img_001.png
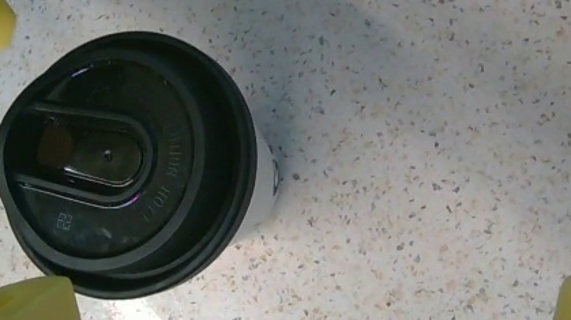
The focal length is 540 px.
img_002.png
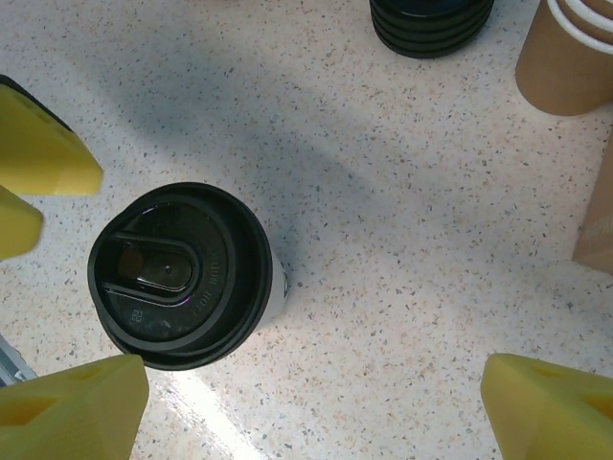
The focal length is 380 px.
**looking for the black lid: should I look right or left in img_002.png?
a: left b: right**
a

